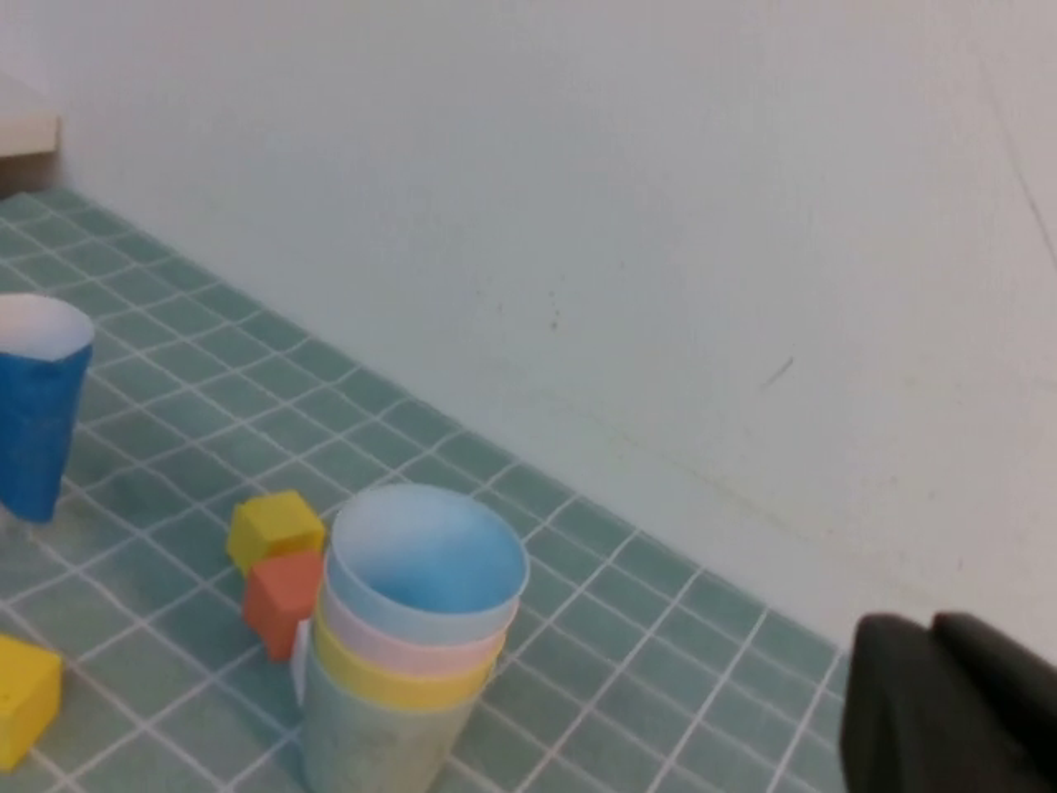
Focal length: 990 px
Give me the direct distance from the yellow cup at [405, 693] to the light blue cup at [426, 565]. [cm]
I get 5 cm.
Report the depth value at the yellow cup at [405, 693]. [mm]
Depth: 374 mm.
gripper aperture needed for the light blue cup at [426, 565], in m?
Looks like 0.07 m.
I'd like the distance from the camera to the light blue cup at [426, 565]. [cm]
The camera is 40 cm from the light blue cup at [426, 565].
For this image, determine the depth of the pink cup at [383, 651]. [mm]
Estimated at 361 mm.
